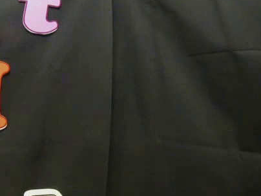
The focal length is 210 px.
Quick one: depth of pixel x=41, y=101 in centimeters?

79.0

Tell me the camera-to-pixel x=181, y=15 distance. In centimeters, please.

83.1

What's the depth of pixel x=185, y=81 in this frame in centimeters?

80.3

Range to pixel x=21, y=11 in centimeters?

73.7

